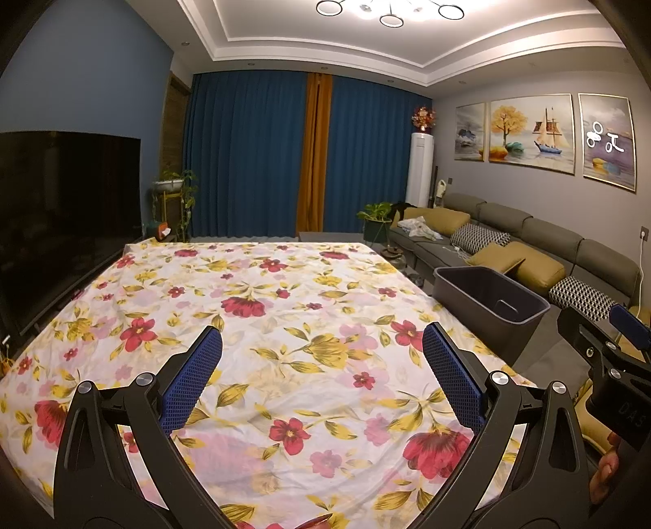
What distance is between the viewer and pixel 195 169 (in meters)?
2.953

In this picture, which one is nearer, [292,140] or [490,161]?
[490,161]

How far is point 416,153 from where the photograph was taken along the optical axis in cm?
323.9

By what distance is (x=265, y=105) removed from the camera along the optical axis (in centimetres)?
287.7

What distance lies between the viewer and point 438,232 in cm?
268.8

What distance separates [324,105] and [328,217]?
1660mm

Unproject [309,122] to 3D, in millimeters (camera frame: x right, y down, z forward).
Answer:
(-177, -1891, 3068)

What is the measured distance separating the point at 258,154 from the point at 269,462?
3445 mm

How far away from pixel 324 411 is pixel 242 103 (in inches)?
142.81

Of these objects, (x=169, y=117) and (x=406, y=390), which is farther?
(x=169, y=117)

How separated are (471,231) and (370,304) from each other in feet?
7.617

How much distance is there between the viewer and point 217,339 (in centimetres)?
10.5

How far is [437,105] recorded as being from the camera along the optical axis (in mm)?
3111

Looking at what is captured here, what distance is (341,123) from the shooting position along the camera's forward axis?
3152 mm

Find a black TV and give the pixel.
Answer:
(61, 212)

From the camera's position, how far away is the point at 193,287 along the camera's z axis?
463 mm

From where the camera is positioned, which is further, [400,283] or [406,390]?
[400,283]

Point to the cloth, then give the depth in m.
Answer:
[284, 325], 0.377 m

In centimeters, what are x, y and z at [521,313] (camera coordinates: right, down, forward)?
(47.5, 12.9, 43.9)
